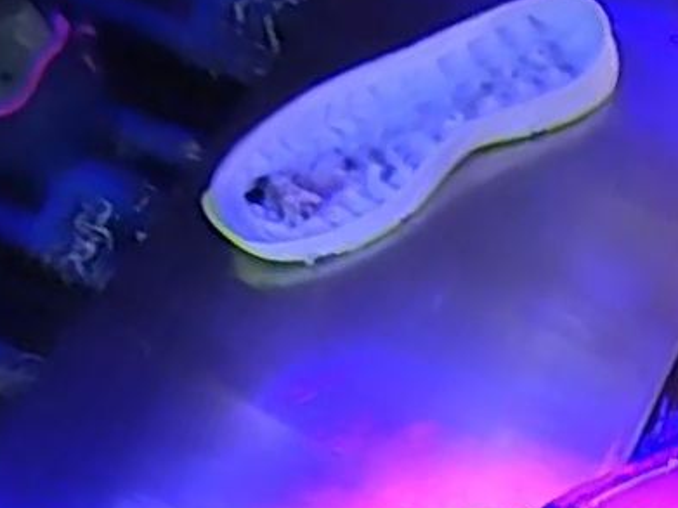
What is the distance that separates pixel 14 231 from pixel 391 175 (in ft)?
0.701

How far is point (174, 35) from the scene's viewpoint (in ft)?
2.160

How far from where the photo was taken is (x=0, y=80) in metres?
0.567

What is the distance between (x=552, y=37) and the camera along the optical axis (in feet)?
1.779

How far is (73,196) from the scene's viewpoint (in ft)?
1.987

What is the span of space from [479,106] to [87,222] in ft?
0.694

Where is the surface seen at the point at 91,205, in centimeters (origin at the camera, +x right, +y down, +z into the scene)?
(-12.7, -2.5, 59.7)

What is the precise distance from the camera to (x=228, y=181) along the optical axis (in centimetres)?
52.5

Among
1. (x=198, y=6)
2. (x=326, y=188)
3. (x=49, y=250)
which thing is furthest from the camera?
(x=198, y=6)

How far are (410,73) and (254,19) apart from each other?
137 millimetres

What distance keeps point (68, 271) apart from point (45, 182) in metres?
0.055

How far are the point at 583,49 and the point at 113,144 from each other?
0.254 metres

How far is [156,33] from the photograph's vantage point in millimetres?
660

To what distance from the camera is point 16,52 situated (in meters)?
0.563

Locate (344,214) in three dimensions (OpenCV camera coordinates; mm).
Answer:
(3, -18, 513)

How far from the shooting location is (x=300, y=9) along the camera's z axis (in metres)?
0.648

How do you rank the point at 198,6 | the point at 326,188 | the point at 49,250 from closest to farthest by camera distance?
the point at 326,188 < the point at 49,250 < the point at 198,6

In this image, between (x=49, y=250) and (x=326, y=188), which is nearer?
(x=326, y=188)

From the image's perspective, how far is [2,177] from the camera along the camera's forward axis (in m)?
0.604

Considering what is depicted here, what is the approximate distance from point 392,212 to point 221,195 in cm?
7.8

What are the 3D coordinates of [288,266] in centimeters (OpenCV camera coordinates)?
(-2.2, 0.5, 51.7)
